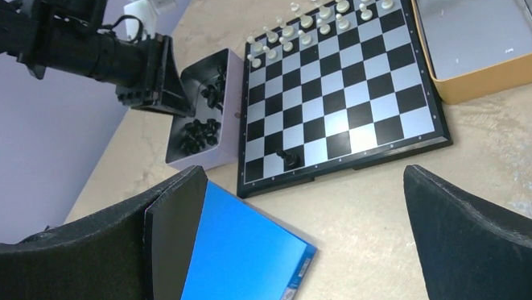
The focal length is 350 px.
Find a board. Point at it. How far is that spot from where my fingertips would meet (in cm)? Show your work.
Where the fingertips would meet: at (303, 172), depth ~ 15.0 cm
Board: at (342, 102), depth ~ 44.9 cm
Ahead = object depth - fingertip depth = 44.9 - 15.0 = 29.9 cm
Right of the fingertips ~ 4.6 cm
Down from the fingertips ~ -5.9 cm
Distance = sqrt(ahead**2 + right**2 + down**2) = sqrt(29.9**2 + 4.6**2 + (-5.9)**2) = 30.8 cm
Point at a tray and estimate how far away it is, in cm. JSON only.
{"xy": [482, 11], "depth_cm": 41.7}
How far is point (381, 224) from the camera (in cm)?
37.4
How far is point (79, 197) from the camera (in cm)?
71.1
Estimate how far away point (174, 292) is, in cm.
11.4
